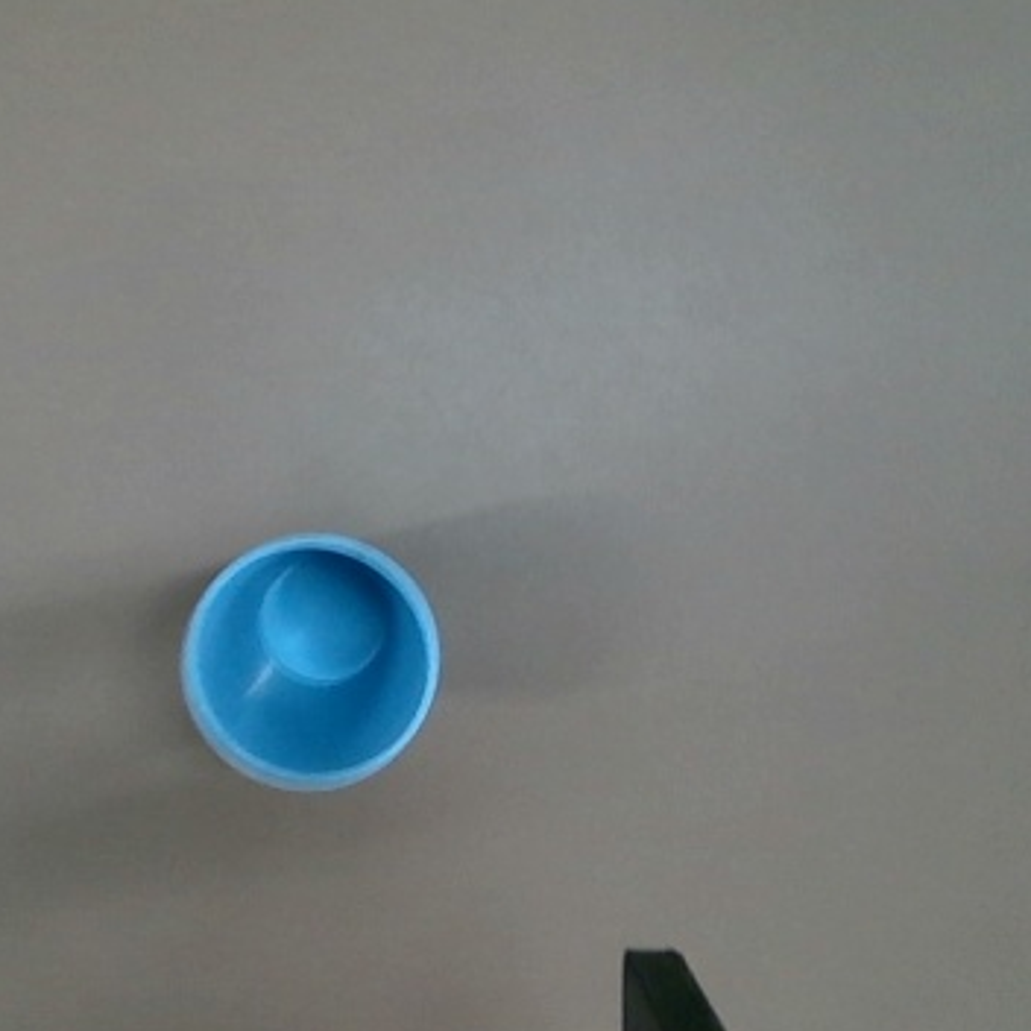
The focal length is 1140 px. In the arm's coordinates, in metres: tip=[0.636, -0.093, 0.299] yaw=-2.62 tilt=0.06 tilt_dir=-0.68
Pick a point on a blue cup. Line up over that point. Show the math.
Blue cup: pixel (314, 651)
Where the gripper would land: (346, 661)
Gap right in the image ≈ -0.013 m
Gap up in the image ≈ 0.004 m
Image right, in the arm's axes = (cos(yaw), sin(yaw)) = (cos(-2.62), sin(-2.62)) = (-0.867, -0.498)
Image up, in the arm's axes = (-sin(yaw), cos(yaw)) = (0.498, -0.867)
Move = gap right * image right + gap up * image up = -0.013 * (-0.867, -0.498) + 0.004 * (0.498, -0.867) = (0.013, 0.003) m
Goal = tip + move = (0.636, -0.093) + (0.013, 0.003) = (0.649, -0.090) m
Distance to move = sqrt(0.013^2 + 0.003^2) = 0.013 m
Already lined up (within 0.02 m)? 0.013 < 0.02, so yes
